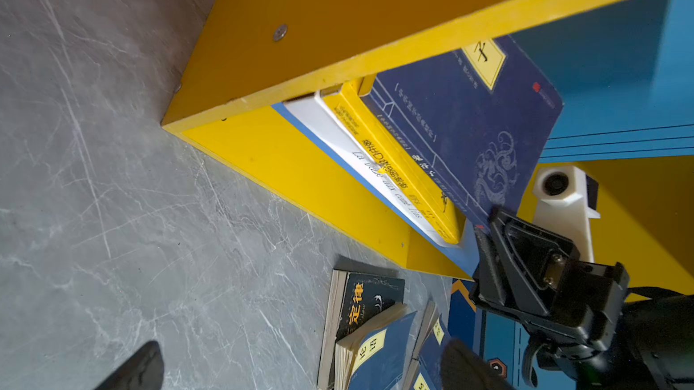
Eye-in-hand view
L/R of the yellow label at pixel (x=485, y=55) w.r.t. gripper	right
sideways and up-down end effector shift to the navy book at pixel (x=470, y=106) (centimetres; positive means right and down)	12.8, -3.8
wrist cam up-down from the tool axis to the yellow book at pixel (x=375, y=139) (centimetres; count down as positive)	-3.3
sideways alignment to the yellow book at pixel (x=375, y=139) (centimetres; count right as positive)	4.4
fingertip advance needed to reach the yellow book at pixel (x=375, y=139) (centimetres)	10.6
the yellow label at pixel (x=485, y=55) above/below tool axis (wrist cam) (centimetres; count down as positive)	-6.9
